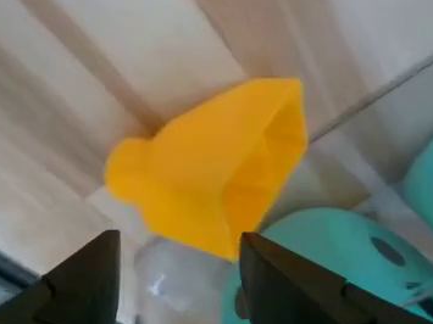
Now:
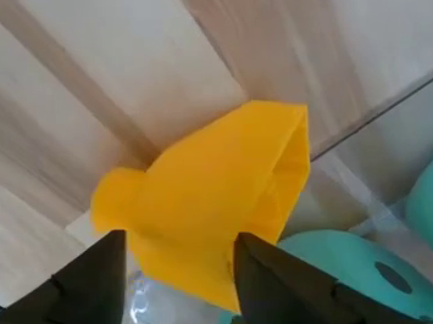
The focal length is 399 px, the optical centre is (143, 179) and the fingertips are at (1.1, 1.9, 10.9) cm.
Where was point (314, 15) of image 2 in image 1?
[311, 5]
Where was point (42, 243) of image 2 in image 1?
[66, 212]
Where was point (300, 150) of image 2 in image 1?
[296, 123]
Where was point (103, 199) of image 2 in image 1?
[117, 167]
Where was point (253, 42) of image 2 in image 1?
[253, 27]
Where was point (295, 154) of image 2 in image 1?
[291, 126]
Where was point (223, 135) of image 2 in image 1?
[224, 110]
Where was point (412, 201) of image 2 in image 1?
[411, 182]
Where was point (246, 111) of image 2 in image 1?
[246, 87]
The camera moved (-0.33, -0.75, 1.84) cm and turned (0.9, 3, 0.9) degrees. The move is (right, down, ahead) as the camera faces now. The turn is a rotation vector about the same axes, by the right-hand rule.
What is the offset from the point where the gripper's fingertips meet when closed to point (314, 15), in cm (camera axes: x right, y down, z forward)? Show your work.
Match in image 1: (311, 5)
Lens distortion: small
Without the rotation = (311, 5) rotated by (-0.9, -3, -0.9) degrees = (283, 13)
Disparity in x = 283 - 314 = -31 px
Pixels from centre = 283 - 143 = 140 px
Depth = (focal length × move right - pixels from centre × move ahead) / disparity = (399 × (-0.33) - 140 × 1.84) / (-31) = (-131.67 - 257.6) / (-31) = -389.27 / (-31) = 12.6 cm
Right of the camera = (x - centre x) × depth / focal length = (314 - 143) × 12.6 / 399 = 5.4 cm
Down from the camera = (y - centre y) × depth / focal length = (15 - 179) × 12.6 / 399 = -5.2 cm
From the fingertips = (right, down, depth) - fingertips = (5.4, -5.2, 12.6) - (1.1, 1.9, 10.9) = (4.3, -7.1, 1.7) cm
Between the fingers? no
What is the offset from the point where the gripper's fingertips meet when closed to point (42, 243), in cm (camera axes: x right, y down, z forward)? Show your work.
Match in image 1: (66, 212)
Lens distortion: small
Without the rotation = (66, 212) rotated by (-0.9, -3, -0.9) degrees = (45, 220)
Disparity in y = 220 - 243 = -23 px
Pixels from centre = 220 - 179 = 41 px
Depth = (focal length × move down - pixels from centre × move ahead) / disparity = (399 × (-0.75) - 41 × 1.84) / (-23) = (-299.25 - 75.44) / (-23) = -374.69 / (-23) = 16.3 cm
Right of the camera = (x - centre x) × depth / focal length = (42 - 143) × 16.3 / 399 = -4.1 cm
Down from the camera = (y - centre y) × depth / focal length = (243 - 179) × 16.3 / 399 = 2.6 cm
From the fingertips = (right, down, depth) - fingertips = (-4.1, 2.6, 16.3) - (1.1, 1.9, 10.9) = (-5.2, 0.7, 5.4) cm
Between the fingers? no
